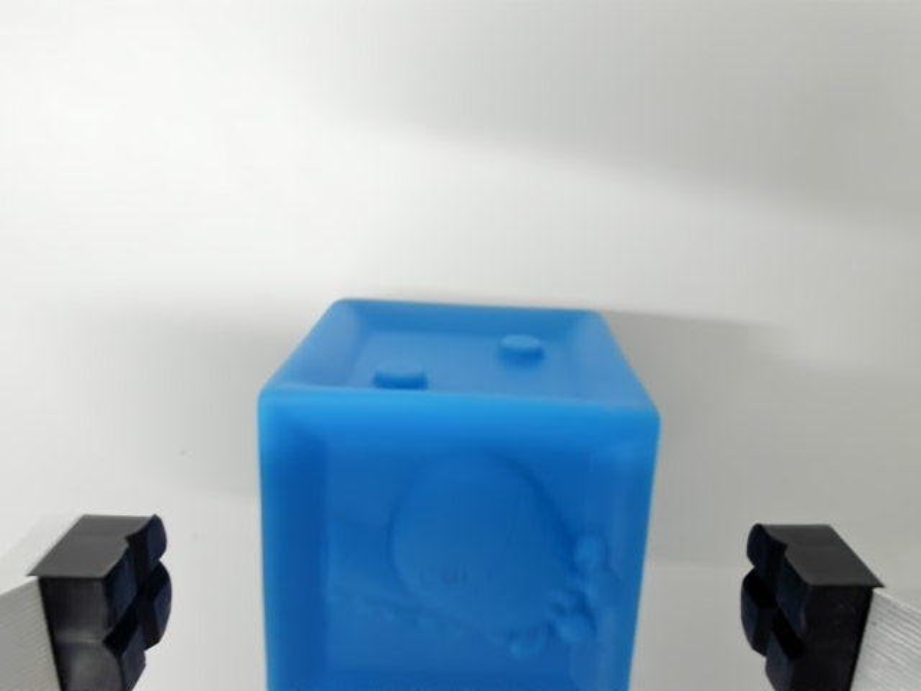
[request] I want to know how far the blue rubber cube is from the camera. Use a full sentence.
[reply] Looking through the camera, the blue rubber cube is about 10.1 centimetres away.
